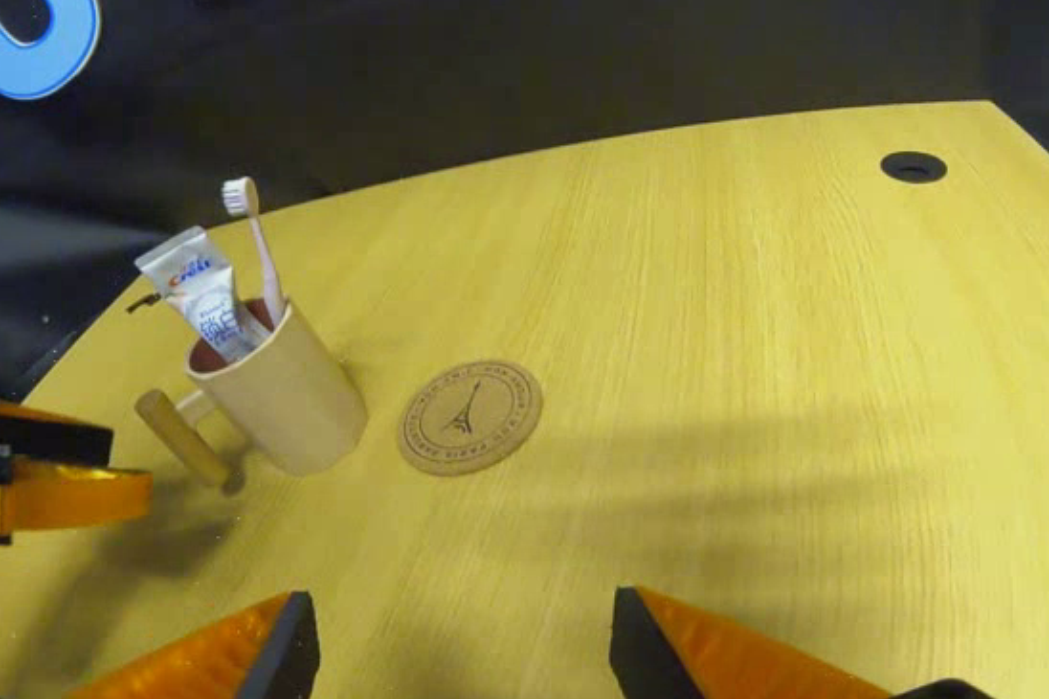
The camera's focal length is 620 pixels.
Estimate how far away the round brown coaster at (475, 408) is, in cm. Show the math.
Physical size ≈ 9.1 cm
Edge pixels: (401, 450), (537, 383)
Size in the image = √((537 - 401)² + (450 - 383)²) = 152 px
Depth = focal length · physical size / size in the image = 620 · 9.1 / 152 = 37.1 cm
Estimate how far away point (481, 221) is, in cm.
55.0
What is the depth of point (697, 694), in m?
0.088
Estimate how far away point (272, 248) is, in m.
0.718
